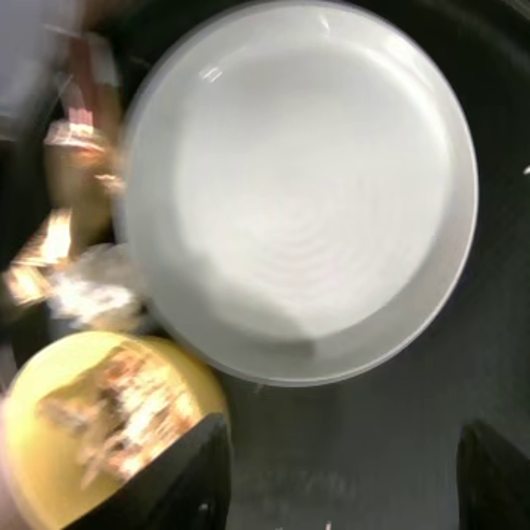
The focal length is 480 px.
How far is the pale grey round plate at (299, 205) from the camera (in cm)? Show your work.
True size ≈ 18.9 cm
Opposite edges: (127, 179), (476, 208)
Apparent size = √((476 − 127)² + (208 − 179)²) = 350 px
Depth = focal length × true size / apparent size = 480 × 18.9 / 350 = 25.9 cm
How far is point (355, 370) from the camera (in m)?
0.24
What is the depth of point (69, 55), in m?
0.24
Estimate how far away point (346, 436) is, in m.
0.26
